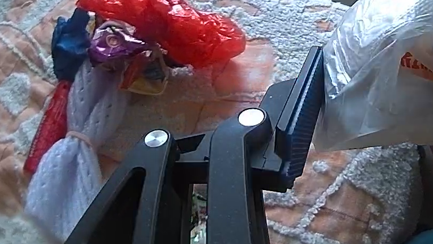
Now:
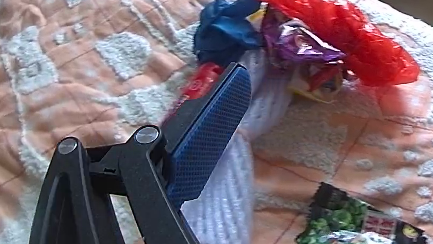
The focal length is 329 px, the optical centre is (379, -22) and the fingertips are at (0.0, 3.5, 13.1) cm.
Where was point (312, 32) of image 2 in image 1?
[123, 28]
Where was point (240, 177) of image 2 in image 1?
[86, 181]
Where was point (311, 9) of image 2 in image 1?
[122, 6]
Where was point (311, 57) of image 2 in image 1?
[117, 54]
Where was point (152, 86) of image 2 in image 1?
[34, 115]
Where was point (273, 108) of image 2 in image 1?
[109, 110]
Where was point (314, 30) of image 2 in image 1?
[127, 26]
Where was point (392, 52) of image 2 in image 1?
[199, 30]
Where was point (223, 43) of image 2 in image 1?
[66, 59]
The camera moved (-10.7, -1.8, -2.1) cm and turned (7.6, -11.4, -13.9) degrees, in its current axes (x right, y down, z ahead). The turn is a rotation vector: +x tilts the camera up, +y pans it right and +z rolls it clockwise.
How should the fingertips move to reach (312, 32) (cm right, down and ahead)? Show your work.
Match in image 1: (123, 28)
Lens distortion: too large to triangulate
Depth by eye ≈ 24.4 cm
Right of the camera ≈ -5.1 cm
Down from the camera ≈ 4.1 cm
Offset = (right, down, depth) - fingertips = (-5.1, 4.1, 24.4) - (0.0, 3.5, 13.1) = (-5.1, 0.6, 11.3) cm
Would closing now pinch that exact spot? no
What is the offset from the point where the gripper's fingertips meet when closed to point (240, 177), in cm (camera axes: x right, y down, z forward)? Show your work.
Match in image 1: (86, 181)
Lens distortion: too large to triangulate
Depth by eye ≈ 15.4 cm
Right of the camera ≈ -8.1 cm
Down from the camera ≈ 11.6 cm
Offset = (right, down, depth) - fingertips = (-8.1, 11.6, 15.4) - (0.0, 3.5, 13.1) = (-8.1, 8.1, 2.3) cm
Would closing now pinch that exact spot? no
